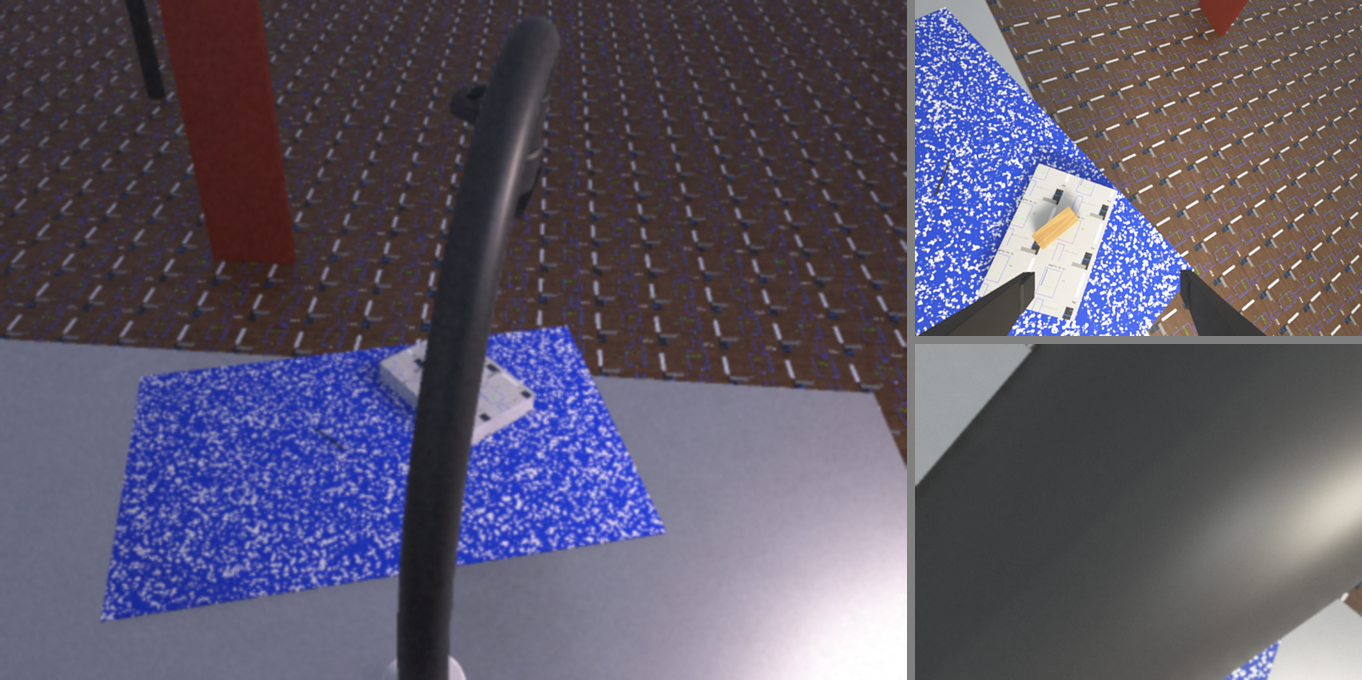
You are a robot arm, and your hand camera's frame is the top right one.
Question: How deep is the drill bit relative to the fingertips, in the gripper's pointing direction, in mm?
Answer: 221 mm.

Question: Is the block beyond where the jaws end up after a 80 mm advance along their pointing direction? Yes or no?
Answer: Yes.

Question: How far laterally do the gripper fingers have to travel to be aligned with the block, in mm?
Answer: Left 93 mm.

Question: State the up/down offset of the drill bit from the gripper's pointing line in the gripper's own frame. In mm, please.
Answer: Up 67 mm.

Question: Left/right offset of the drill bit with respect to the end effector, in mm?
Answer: Left 280 mm.

